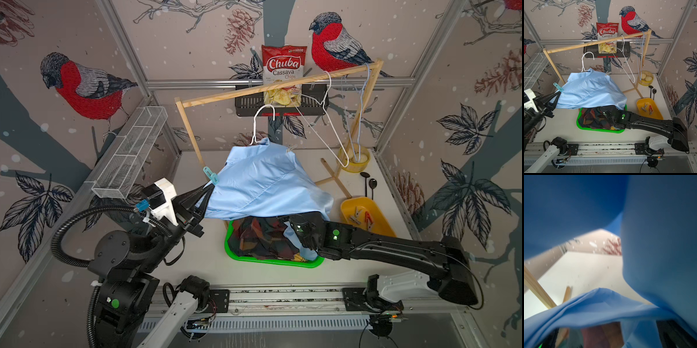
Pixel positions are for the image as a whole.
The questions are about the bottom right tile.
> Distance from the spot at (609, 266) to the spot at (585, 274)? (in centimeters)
14.7cm
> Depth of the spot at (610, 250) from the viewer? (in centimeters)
71.4cm
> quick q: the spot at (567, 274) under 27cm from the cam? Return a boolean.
false
